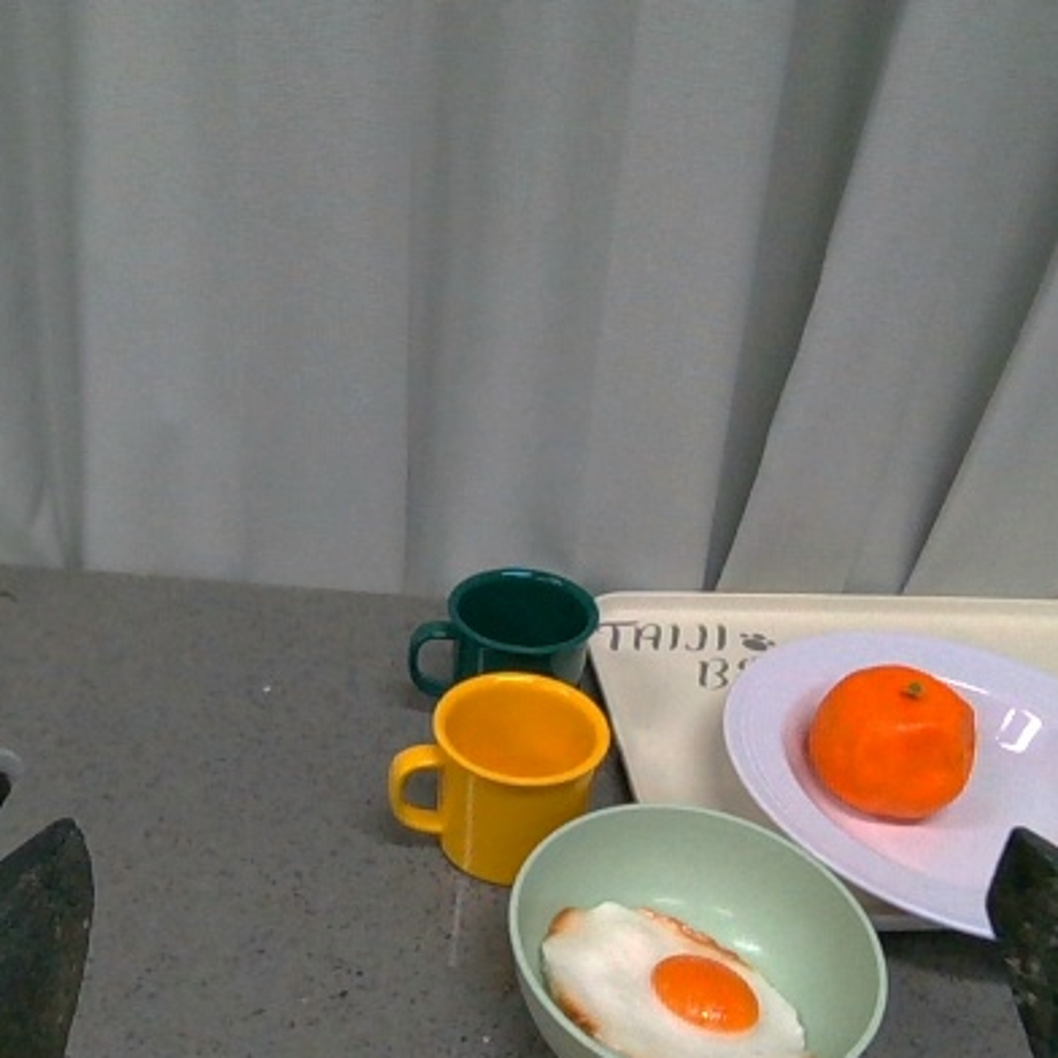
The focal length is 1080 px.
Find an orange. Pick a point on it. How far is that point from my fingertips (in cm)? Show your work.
Where the fingertips would meet: at (542, 859), depth ~ 10.2 cm
Orange: at (894, 730), depth ~ 49.3 cm
Forward = object depth - fingertip depth = 49.3 - 10.2 = 39.1 cm
Right of the fingertips ~ 20.2 cm
Down from the fingertips ~ 1.2 cm
Total distance = sqrt(forward**2 + right**2 + down**2) = sqrt(39.1**2 + 20.2**2 + 1.2**2) = 44.0 cm
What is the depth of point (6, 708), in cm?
57.3
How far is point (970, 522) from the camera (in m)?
0.644
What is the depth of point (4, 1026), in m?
0.081
